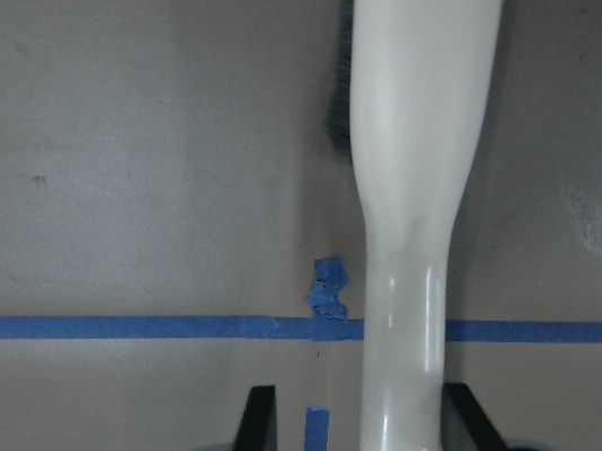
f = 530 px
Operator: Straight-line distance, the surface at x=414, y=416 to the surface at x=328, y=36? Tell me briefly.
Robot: Just about 12.7 centimetres.
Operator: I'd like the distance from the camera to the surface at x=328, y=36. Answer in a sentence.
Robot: The surface at x=328, y=36 sits about 18.3 centimetres away.
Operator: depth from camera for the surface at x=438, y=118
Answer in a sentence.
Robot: I'd estimate 13.9 centimetres.
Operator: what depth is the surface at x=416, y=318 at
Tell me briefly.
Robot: Roughly 14.8 centimetres from the viewpoint.
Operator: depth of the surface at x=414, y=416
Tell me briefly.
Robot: Roughly 14.8 centimetres from the viewpoint.
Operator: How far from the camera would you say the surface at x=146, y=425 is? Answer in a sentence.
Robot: It's about 22.5 centimetres away.
